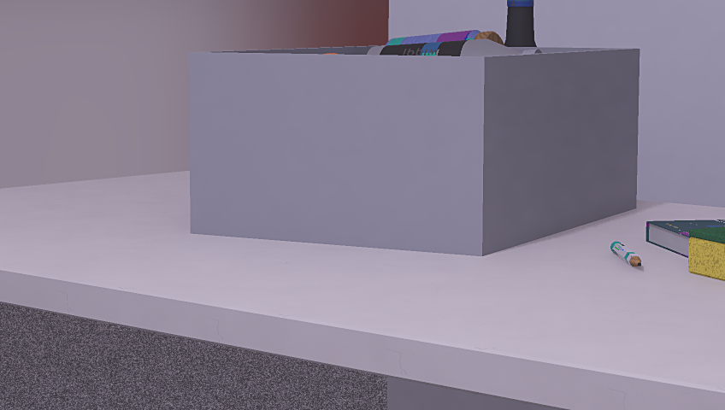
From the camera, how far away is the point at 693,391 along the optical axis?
928 millimetres

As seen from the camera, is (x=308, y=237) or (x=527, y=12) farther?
(x=527, y=12)

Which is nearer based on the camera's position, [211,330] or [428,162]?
[211,330]

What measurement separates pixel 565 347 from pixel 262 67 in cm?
55.8

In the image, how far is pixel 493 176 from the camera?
1423 mm

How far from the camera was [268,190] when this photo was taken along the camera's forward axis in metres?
1.507

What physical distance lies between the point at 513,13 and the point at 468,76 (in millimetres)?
454

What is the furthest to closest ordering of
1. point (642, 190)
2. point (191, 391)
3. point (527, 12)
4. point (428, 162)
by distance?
1. point (191, 391)
2. point (642, 190)
3. point (527, 12)
4. point (428, 162)

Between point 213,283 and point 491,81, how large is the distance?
0.311 meters

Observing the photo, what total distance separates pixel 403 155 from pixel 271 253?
142mm

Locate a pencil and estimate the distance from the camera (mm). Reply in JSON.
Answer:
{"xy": [626, 254], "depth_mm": 1371}

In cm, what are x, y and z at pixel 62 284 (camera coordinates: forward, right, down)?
(129.3, -23.4, 6.3)

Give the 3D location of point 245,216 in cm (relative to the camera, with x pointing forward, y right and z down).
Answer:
(152.2, -10.7, 1.1)

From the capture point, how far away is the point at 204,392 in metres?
4.558

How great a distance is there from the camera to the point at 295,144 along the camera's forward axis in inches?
58.60

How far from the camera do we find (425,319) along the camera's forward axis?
1.123m

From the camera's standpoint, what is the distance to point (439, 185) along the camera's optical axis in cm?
142.4

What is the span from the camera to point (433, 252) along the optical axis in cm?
143.4
